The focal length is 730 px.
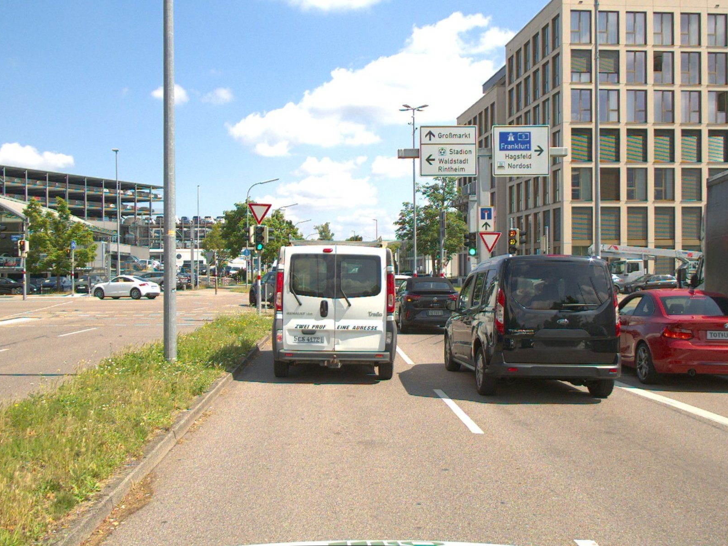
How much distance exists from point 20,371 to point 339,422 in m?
6.75

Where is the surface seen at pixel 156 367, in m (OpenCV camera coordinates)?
(-2.90, 1.26, 10.21)

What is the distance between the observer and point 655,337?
36.9ft

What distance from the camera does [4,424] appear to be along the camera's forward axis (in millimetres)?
6563

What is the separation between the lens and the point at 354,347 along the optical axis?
10.5 metres

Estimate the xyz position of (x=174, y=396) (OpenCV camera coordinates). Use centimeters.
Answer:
(-202, 125, 780)

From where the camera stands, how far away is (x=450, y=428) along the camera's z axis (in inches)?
301

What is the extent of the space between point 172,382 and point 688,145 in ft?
235

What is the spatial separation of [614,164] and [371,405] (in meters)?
66.1

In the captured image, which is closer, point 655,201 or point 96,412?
point 96,412

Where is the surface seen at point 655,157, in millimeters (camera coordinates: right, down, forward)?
(27784, -10479, 70587)

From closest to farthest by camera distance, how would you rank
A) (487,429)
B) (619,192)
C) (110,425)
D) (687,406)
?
(110,425) → (487,429) → (687,406) → (619,192)

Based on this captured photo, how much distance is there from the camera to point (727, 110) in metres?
71.0

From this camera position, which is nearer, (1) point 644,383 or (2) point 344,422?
(2) point 344,422

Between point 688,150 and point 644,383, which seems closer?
point 644,383

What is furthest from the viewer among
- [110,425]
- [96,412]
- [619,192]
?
[619,192]

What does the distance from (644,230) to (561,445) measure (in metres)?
68.2

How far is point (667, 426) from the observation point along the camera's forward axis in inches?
311

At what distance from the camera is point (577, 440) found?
23.5ft

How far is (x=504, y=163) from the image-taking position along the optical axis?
2676cm

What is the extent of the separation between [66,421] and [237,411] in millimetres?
2104

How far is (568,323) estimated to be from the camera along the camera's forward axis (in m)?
9.21

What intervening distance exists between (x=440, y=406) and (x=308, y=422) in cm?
181
